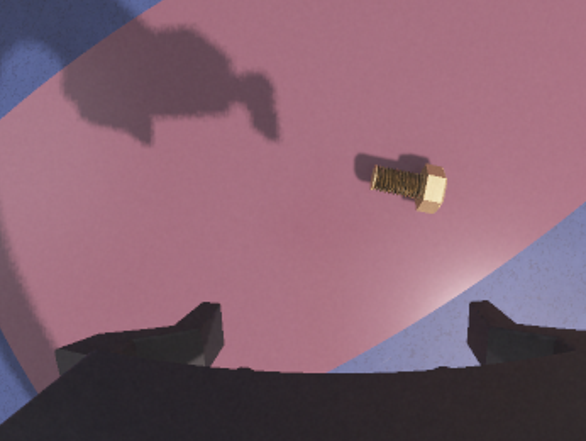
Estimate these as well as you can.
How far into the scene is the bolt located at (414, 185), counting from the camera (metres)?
Depth: 0.236 m.
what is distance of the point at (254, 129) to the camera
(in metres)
Its depth is about 0.260 m.
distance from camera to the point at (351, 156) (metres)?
It's 0.257 m away.
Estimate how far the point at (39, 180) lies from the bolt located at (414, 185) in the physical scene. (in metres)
My estimate is 0.258 m.
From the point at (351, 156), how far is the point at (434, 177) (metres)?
roughly 0.054 m
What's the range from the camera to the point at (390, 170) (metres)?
Somewhere near 0.241 m.
